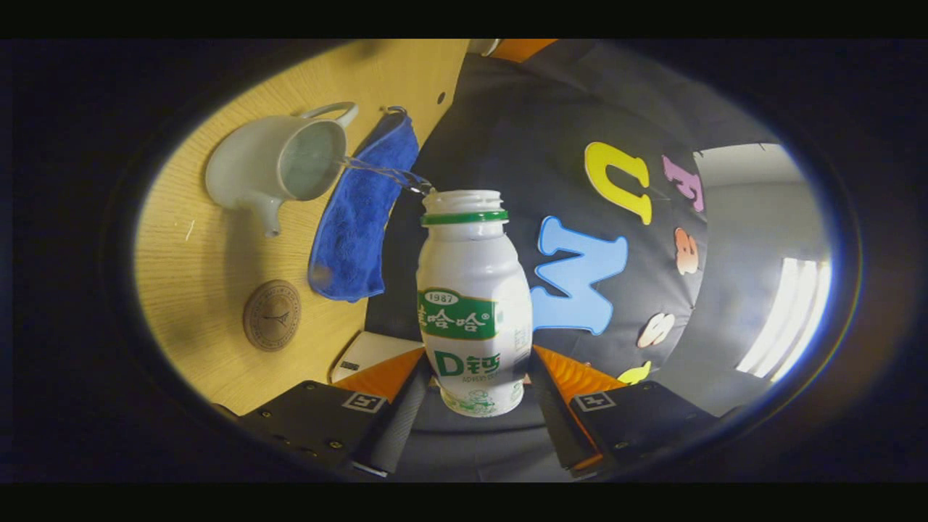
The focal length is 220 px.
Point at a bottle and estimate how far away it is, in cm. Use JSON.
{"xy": [475, 298], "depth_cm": 9.3}
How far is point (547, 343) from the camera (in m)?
0.588
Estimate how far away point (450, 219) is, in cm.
9.1
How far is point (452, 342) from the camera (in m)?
0.103
